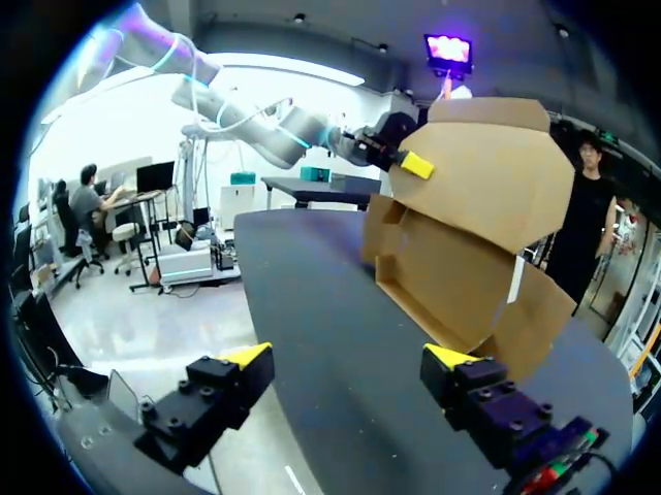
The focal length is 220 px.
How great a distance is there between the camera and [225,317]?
3.991 feet

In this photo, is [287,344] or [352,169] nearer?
[287,344]

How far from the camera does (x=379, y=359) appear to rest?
21.6 centimetres

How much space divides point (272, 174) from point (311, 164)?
63.3cm

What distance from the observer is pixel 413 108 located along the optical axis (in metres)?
3.13

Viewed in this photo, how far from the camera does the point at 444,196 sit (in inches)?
9.02

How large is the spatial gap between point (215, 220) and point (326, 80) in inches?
108.27

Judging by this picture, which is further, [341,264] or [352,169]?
[352,169]

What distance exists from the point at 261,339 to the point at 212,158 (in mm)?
3060

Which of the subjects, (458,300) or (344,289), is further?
(344,289)

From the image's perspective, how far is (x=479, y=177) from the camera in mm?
188

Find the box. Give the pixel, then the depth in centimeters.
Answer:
(465, 206), 20.4 centimeters

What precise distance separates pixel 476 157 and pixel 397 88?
399.4cm

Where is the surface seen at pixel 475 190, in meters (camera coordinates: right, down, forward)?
(0.139, -0.081, 0.193)

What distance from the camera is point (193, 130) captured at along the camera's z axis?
0.99 metres

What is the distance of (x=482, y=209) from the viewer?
184mm

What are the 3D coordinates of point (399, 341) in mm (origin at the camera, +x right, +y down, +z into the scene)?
(64, 92, 244)

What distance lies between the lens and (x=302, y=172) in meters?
2.30
